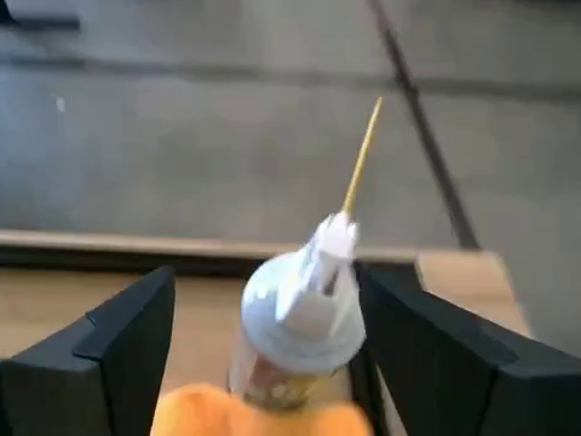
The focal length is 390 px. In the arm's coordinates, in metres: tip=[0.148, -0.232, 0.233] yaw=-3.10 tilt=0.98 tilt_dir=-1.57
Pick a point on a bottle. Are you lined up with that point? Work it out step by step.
Bottle: pixel (306, 308)
Going straight down, the gripper lands at: (239, 411)
Gap right in the image ≈ 0.025 m
Gap up in the image ≈ 0.023 m
Image right, in the arm's axes = (cos(yaw), sin(yaw)) = (cos(-3.10), sin(-3.10)) = (-0.999, -0.042)
Image up, in the arm's axes = (-sin(yaw), cos(yaw)) = (0.042, -0.999)
Move = gap right × image right + gap up × image up = 0.025 × (-0.999, -0.042) + 0.023 × (0.042, -0.999) = (-0.024, -0.024) m
Target = tip + move = (0.148, -0.232) + (-0.024, -0.024) = (0.124, -0.256) m
Distance to move = √((-0.024)² + (-0.024)²) = 0.034 m
Lined up (within 0.02 m)? 0.034 ≥ 0.02, so no
